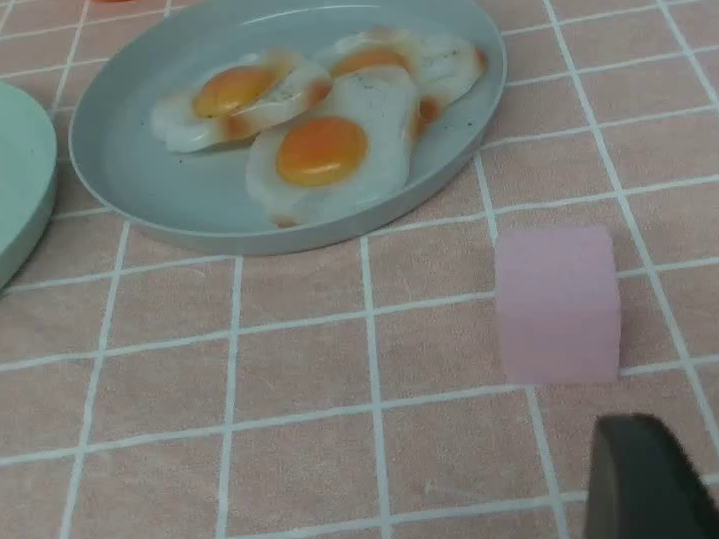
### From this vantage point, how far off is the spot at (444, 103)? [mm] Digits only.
438

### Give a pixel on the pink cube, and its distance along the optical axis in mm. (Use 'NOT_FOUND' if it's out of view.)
(557, 302), 303 mm

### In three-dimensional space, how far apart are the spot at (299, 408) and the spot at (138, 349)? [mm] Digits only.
75

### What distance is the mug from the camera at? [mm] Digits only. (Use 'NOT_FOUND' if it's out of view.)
NOT_FOUND

